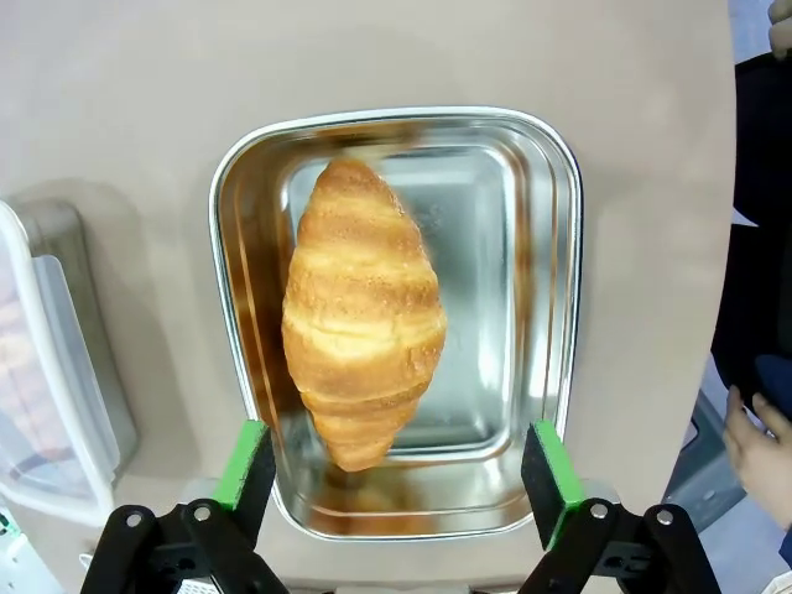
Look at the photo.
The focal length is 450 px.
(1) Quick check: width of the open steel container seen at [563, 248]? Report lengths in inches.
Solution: 5.1 in
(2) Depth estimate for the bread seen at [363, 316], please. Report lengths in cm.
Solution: 16.2 cm
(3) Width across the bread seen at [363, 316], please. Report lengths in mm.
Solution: 67 mm
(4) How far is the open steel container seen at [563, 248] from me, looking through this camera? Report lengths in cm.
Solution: 15.2 cm
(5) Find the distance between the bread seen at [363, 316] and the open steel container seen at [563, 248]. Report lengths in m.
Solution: 0.077 m
